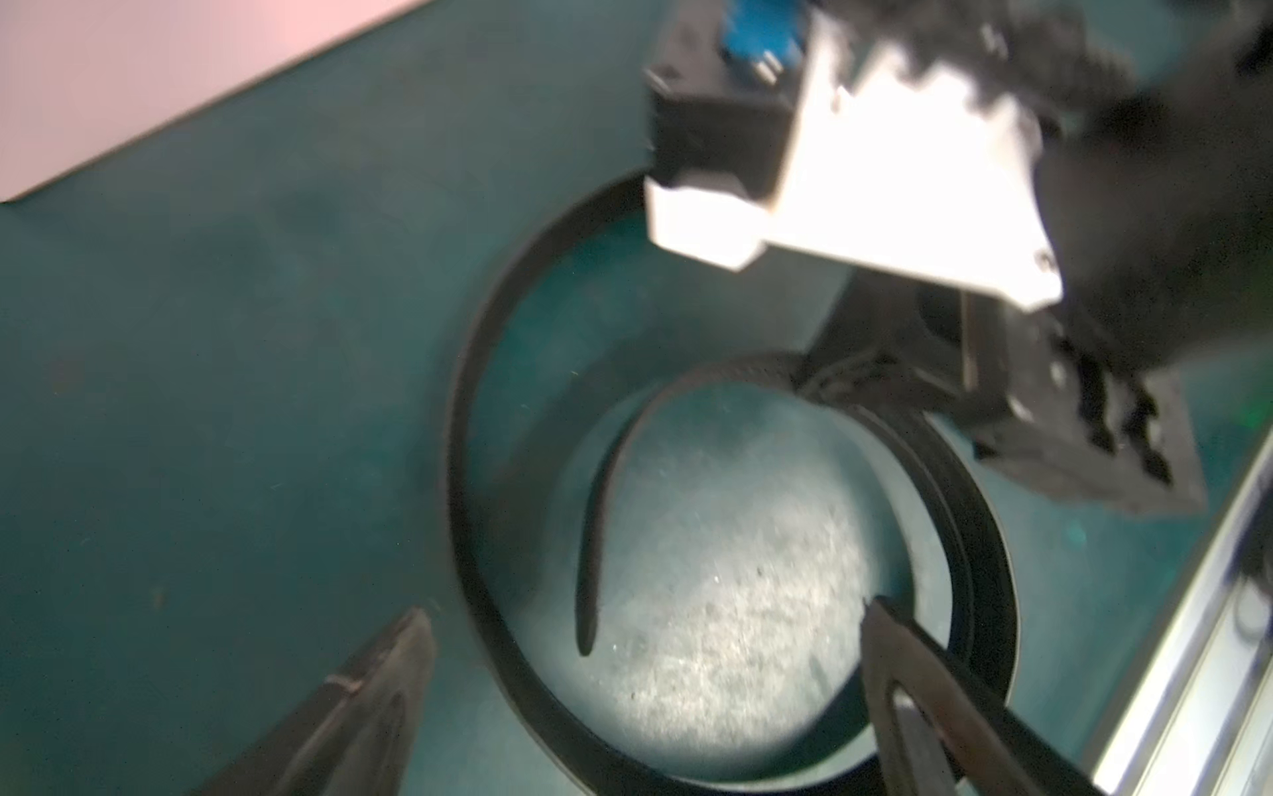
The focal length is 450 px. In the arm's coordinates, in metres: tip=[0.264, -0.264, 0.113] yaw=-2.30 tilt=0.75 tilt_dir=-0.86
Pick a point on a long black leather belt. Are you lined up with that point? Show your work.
Long black leather belt: pixel (983, 595)
Spot straight below the gripper: (603, 583)
Offset right in the image ≈ 0.162 m
Offset up in the image ≈ -0.006 m
Image right, in the arm's axes = (cos(yaw), sin(yaw)) = (cos(-2.30), sin(-2.30)) = (-0.666, -0.746)
Image up, in the arm's axes = (-sin(yaw), cos(yaw)) = (0.746, -0.666)
Move = offset right × image right + offset up × image up = 0.162 × (-0.666, -0.746) + (-0.006) × (0.746, -0.666) = (-0.112, -0.117) m
Goal = tip + move = (0.264, -0.264) + (-0.112, -0.117) = (0.152, -0.381) m
Length of the move = √((-0.112)² + (-0.117)²) = 0.162 m
Lined up (within 0.02 m)? 0.162 ≥ 0.02, so no
